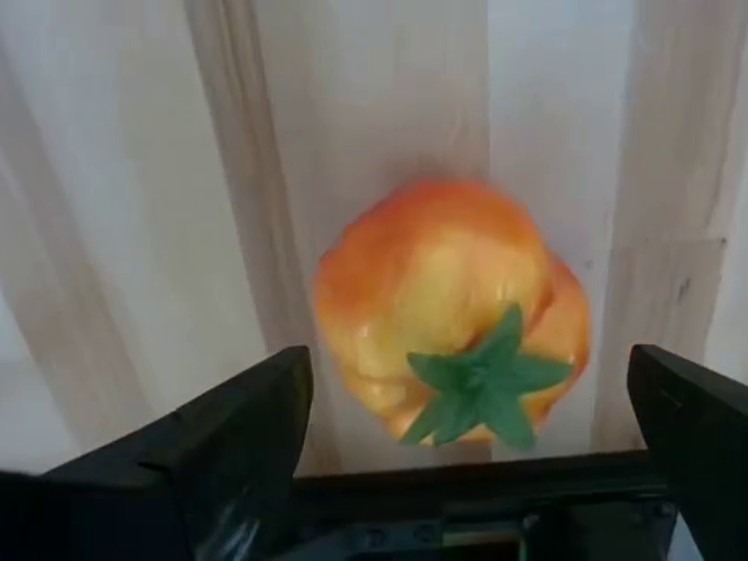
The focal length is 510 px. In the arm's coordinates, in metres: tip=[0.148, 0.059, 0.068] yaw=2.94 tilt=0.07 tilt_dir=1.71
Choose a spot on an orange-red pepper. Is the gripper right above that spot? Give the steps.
Orange-red pepper: at (451, 301)
Spot straight below the gripper: (463, 330)
Offset right in the picture ≈ -0.003 m
Offset up in the picture ≈ 0.008 m
Picture right, in the arm's axes = (cos(yaw), sin(yaw)) = (cos(2.94), sin(2.94)) = (-0.980, 0.200)
Picture up, in the arm's axes = (-sin(yaw), cos(yaw)) = (-0.200, -0.980)
Move = offset right × picture right + offset up × picture up = -0.003 × (-0.980, 0.200) + 0.008 × (-0.200, -0.980) = (0.001, -0.008) m
New position = tip + move = (0.148, 0.059) + (0.001, -0.008) = (0.149, 0.051) m
Distance to move = √(0.001² + (-0.008)²) = 0.008 m
Lined up (within 0.02 m)? 0.008 < 0.02, so yes
